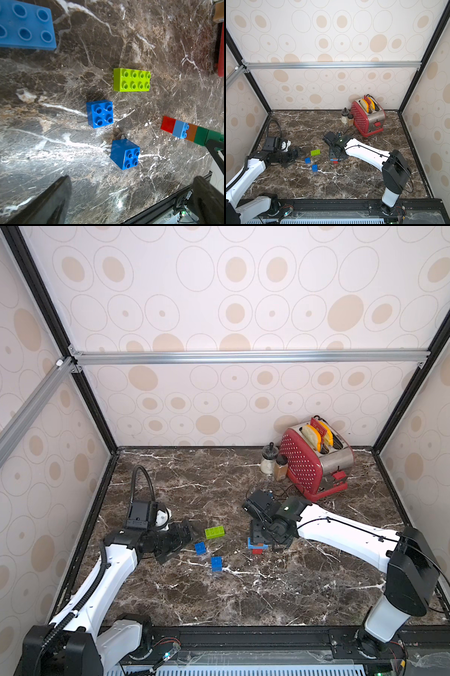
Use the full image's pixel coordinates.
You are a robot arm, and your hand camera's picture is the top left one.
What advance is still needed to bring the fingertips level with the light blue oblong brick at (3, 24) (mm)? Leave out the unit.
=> 57
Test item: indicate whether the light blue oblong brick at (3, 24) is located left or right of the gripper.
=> left
